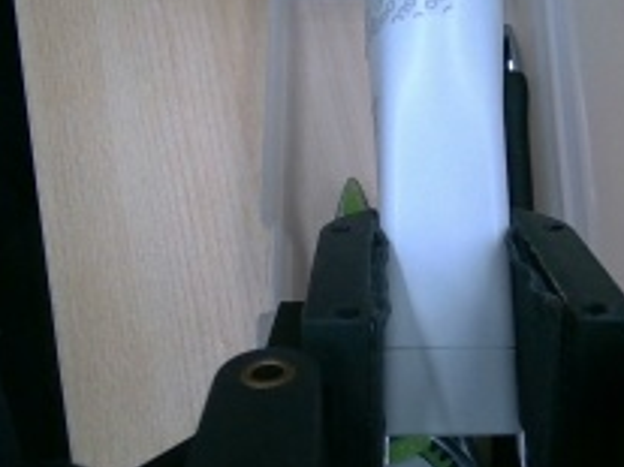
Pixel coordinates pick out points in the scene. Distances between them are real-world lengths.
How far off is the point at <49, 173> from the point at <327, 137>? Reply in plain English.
Roughly 7.4 centimeters.
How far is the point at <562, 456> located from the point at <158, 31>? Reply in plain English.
roughly 16.1 centimeters
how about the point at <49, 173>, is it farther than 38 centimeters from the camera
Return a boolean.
False
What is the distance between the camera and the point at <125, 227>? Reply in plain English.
Approximately 17.7 centimeters.
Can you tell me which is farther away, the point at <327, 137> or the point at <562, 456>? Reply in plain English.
That would be the point at <327, 137>.
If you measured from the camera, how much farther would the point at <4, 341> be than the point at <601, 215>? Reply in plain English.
About 4.8 centimeters.
